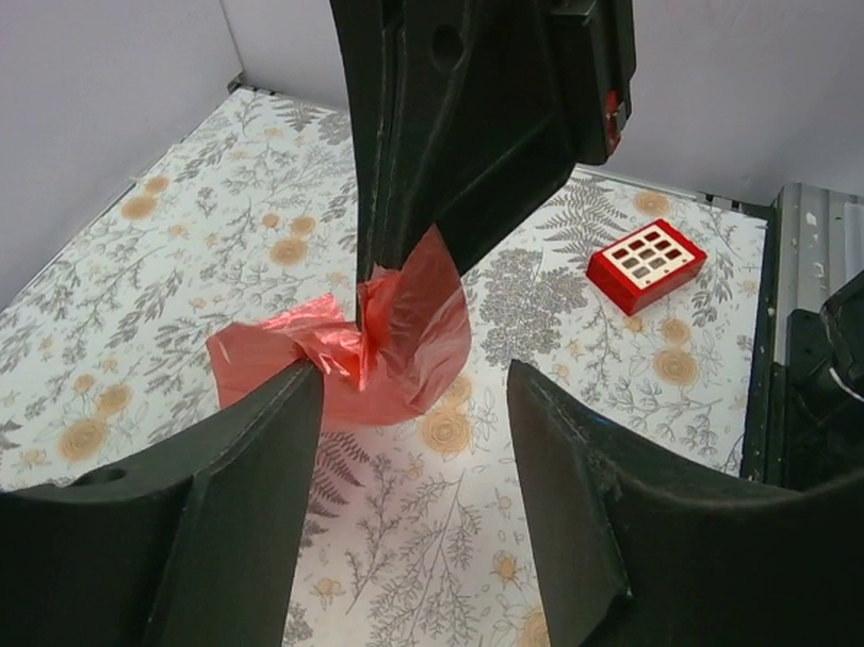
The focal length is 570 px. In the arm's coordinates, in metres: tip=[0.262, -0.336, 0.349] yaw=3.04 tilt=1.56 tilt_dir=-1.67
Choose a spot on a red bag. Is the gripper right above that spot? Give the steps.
Red bag: at (388, 370)
Where the gripper would land: (426, 620)
Offset right in the picture ≈ -0.008 m
Offset up in the picture ≈ 0.005 m
Picture right, in the arm's axes = (cos(yaw), sin(yaw)) = (cos(3.04), sin(3.04)) = (-0.995, 0.101)
Picture up, in the arm's axes = (-sin(yaw), cos(yaw)) = (-0.101, -0.995)
Move = offset right × picture right + offset up × picture up = -0.008 × (-0.995, 0.101) + 0.005 × (-0.101, -0.995) = (0.007, -0.006) m
Goal = tip + move = (0.262, -0.336) + (0.007, -0.006) = (0.269, -0.342) m
Distance to move = √(0.007² + (-0.006)²) = 0.009 m
Lined up (within 0.02 m)? 0.009 < 0.02, so yes
